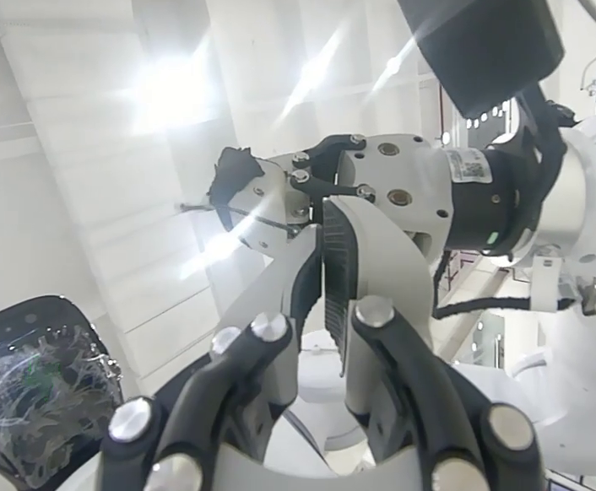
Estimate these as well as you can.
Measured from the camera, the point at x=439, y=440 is 2.5 inches away.
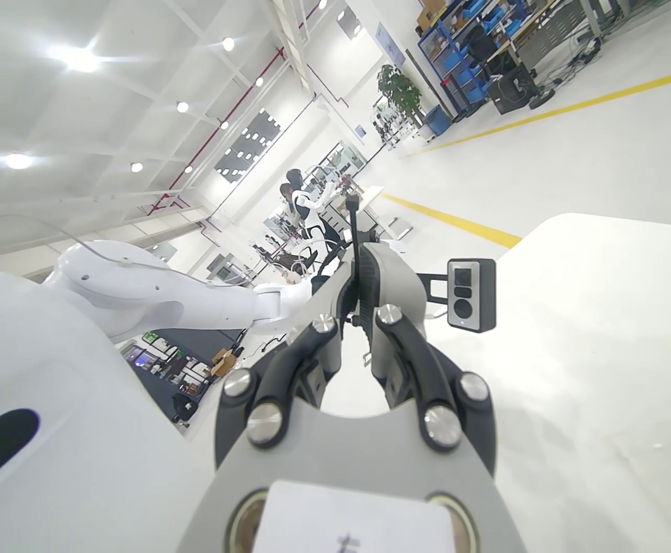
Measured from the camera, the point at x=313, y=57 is 233.2 inches away.
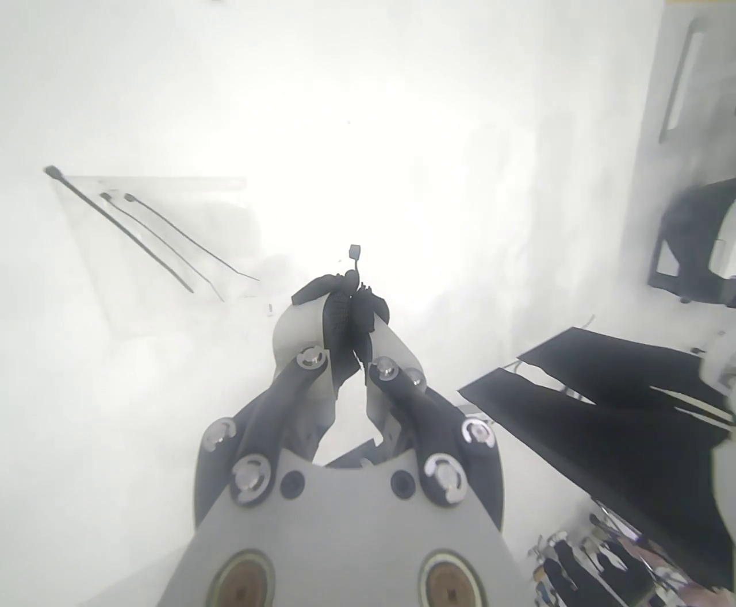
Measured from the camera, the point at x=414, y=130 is 9.0 inches away.
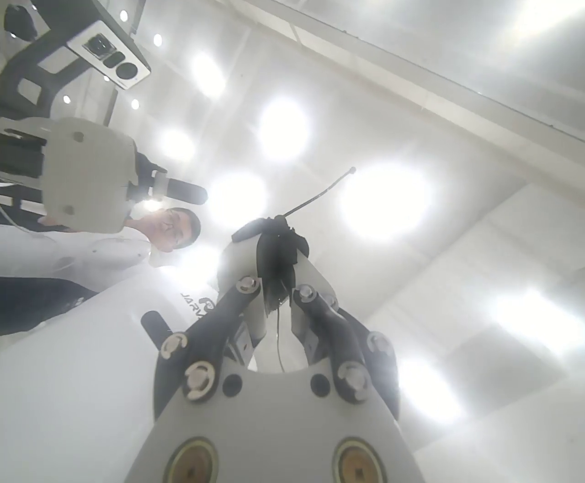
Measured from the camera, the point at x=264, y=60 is 196.3 inches away.
